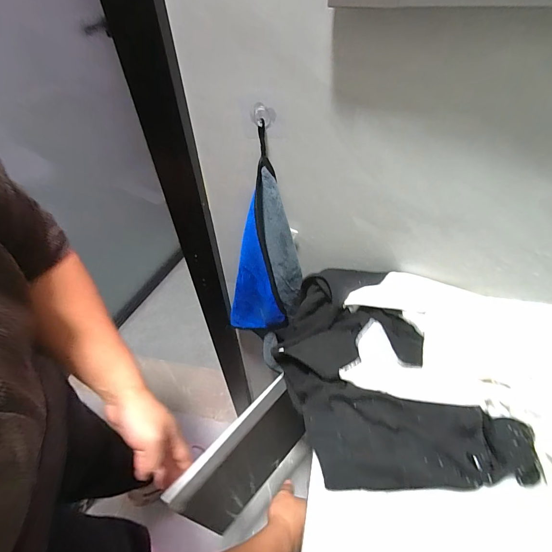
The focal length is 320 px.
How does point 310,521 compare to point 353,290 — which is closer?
point 310,521

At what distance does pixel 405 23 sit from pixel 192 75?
0.199 meters

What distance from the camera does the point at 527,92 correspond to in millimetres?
264

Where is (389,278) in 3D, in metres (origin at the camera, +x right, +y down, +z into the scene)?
(0.148, 0.003, 0.416)

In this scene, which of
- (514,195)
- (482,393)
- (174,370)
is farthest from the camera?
(174,370)

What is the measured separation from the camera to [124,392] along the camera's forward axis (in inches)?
14.15

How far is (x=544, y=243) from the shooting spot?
1.230 ft

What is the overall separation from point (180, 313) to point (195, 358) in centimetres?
25.3

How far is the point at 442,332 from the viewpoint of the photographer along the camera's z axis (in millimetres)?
399

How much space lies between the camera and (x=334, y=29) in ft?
0.836

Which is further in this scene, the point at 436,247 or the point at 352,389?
the point at 436,247

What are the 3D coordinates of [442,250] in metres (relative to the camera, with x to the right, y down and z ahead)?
(0.215, -0.032, 0.410)

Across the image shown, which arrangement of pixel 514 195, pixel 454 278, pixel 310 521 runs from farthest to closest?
1. pixel 454 278
2. pixel 514 195
3. pixel 310 521

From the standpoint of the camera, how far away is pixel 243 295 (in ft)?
1.665

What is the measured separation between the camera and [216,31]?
0.274 meters

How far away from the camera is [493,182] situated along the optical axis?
0.335 metres

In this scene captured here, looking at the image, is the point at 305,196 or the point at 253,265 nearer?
the point at 305,196

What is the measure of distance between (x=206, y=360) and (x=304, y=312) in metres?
0.923

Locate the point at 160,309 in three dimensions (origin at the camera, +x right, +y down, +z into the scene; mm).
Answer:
(-528, 152, 1456)

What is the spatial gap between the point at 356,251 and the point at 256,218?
0.483 feet

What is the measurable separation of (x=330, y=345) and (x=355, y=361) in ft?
0.114

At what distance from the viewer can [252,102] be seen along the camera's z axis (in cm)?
32.0

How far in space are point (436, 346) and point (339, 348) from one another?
12.3 centimetres
